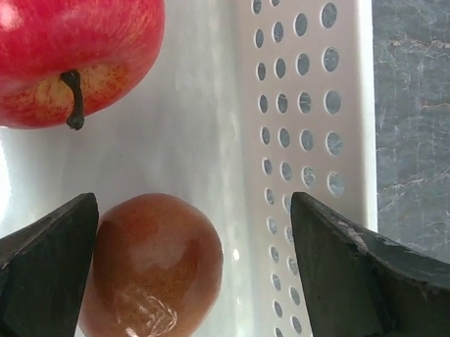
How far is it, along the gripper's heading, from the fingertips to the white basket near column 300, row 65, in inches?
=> 1.6 inches
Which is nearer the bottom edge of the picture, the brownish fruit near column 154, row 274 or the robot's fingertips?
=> the brownish fruit near column 154, row 274
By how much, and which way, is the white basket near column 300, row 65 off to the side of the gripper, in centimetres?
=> right 4.3 centimetres
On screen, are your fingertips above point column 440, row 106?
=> no
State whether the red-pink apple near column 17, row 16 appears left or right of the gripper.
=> left
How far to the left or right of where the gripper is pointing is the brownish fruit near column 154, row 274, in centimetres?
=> left 1.2 centimetres
